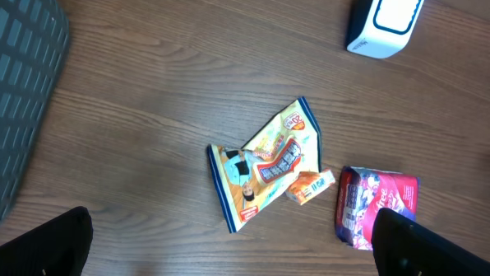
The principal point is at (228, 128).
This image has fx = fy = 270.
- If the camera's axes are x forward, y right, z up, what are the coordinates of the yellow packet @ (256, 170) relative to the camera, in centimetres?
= 42.1, 4.5, -6.5
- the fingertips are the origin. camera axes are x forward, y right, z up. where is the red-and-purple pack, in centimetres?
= 34.5, 24.2, -6.7
